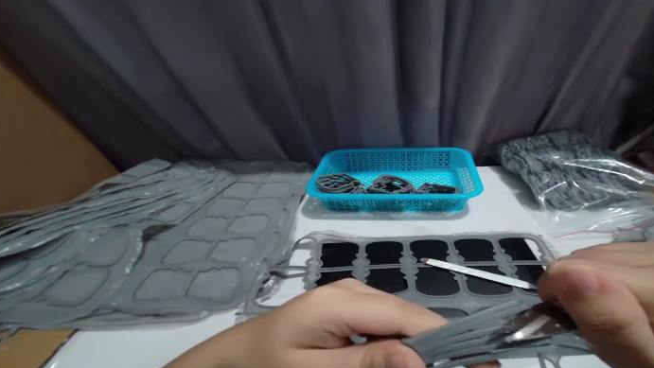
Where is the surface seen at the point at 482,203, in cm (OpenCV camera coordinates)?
(26.7, 4.4, 48.1)

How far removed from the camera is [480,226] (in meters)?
0.425

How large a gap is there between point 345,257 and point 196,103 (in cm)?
43.5

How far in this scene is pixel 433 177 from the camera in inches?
23.07

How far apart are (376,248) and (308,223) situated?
13.3cm

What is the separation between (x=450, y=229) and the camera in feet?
1.418

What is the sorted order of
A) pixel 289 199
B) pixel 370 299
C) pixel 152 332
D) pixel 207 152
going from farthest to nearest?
pixel 207 152 → pixel 289 199 → pixel 152 332 → pixel 370 299

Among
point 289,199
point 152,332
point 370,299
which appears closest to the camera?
point 370,299

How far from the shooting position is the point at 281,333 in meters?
0.129

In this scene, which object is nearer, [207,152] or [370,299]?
[370,299]

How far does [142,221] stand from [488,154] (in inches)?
25.53

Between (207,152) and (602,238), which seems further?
(207,152)

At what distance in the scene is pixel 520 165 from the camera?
49.2 centimetres

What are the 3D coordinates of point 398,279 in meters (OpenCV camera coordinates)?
(0.088, 0.158, 0.352)

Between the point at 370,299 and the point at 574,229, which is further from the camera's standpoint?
the point at 574,229

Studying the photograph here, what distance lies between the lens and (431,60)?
0.464 meters

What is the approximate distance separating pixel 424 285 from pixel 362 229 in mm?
157

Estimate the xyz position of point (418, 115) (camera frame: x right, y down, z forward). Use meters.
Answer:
(0.165, -0.163, 0.542)

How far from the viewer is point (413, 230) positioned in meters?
0.445

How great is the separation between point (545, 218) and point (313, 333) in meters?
0.447

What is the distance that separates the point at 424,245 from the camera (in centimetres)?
40.7

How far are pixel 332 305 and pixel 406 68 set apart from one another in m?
0.486

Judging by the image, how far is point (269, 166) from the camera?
680 millimetres
